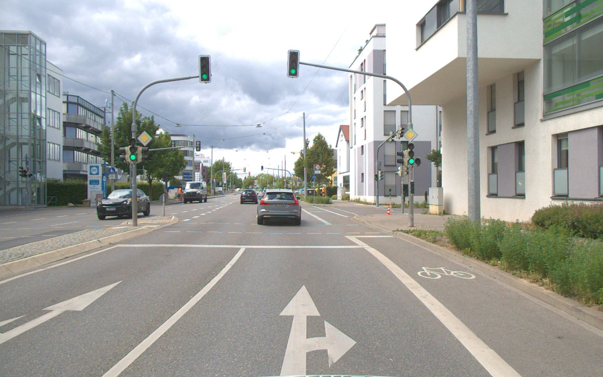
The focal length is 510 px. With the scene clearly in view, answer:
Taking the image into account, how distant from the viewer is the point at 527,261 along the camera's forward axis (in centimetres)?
872

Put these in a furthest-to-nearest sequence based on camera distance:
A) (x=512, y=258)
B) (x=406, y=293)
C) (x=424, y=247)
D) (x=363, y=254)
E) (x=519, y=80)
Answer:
(x=519, y=80) → (x=424, y=247) → (x=363, y=254) → (x=512, y=258) → (x=406, y=293)

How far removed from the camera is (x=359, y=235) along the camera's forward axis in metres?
17.4

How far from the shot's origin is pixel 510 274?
872 centimetres

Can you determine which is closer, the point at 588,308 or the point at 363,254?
the point at 588,308

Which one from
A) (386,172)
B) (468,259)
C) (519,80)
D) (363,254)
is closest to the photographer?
(468,259)

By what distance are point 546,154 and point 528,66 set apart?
12.3 ft

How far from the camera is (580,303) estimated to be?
21.3ft

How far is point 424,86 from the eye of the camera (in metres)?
24.9

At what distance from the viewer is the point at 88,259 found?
11.2m

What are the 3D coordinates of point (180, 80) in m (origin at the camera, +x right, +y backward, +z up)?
(-4.70, -19.91, 3.99)

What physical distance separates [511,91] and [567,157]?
4.22 meters

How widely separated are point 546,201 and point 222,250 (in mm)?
13639

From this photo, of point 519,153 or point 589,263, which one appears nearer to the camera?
point 589,263

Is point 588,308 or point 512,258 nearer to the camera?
point 588,308

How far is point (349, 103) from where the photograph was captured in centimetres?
6298

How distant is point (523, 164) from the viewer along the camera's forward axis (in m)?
22.3

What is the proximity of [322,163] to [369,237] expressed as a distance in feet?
130

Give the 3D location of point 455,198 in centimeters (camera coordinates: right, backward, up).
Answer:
(877, -2906, -57)

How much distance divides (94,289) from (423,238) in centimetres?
967

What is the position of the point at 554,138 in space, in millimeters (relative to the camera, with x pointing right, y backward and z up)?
(9692, -19484, 1818)

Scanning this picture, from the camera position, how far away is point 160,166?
63513 millimetres

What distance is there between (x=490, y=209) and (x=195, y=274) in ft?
62.5
